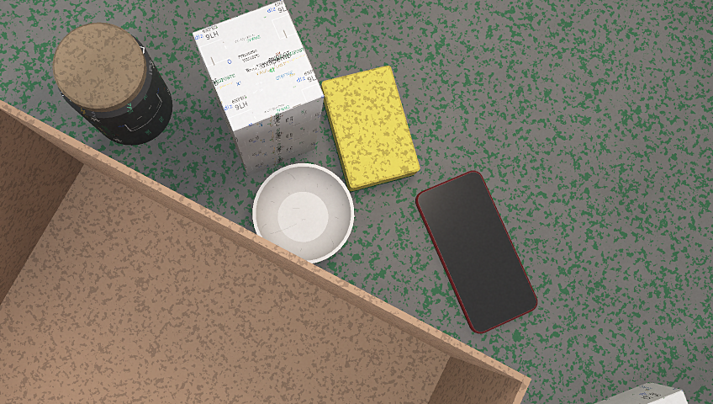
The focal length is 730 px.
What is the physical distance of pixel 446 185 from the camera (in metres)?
0.712

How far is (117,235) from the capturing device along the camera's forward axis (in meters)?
0.683

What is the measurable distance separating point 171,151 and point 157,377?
21.1cm

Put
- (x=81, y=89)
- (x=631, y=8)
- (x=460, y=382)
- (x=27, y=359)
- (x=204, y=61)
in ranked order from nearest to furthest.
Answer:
(x=204, y=61), (x=81, y=89), (x=460, y=382), (x=27, y=359), (x=631, y=8)

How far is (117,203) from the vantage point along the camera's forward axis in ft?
2.252

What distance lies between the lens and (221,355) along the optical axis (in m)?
0.677

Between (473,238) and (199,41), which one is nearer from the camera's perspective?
(199,41)

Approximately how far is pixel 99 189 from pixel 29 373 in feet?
0.579

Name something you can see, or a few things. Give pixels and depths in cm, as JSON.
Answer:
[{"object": "jar", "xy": [113, 83], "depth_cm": 57.0}, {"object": "sponge", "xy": [369, 128], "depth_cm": 68.8}, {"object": "phone", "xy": [476, 252], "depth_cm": 70.7}, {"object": "bowl", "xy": [304, 211], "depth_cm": 70.0}]

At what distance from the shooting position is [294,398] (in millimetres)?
678

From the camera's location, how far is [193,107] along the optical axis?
2.322 feet

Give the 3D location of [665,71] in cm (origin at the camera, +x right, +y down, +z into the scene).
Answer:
(32.0, -13.5, 75.8)

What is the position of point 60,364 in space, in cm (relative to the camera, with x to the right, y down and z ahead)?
(-26.9, 14.7, 66.3)

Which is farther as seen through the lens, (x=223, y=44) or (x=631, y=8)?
(x=631, y=8)

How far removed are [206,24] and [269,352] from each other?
323 mm

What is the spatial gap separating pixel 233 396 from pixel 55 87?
1.104 feet

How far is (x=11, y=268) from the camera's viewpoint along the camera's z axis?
0.647 m

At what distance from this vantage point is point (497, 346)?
70.5cm
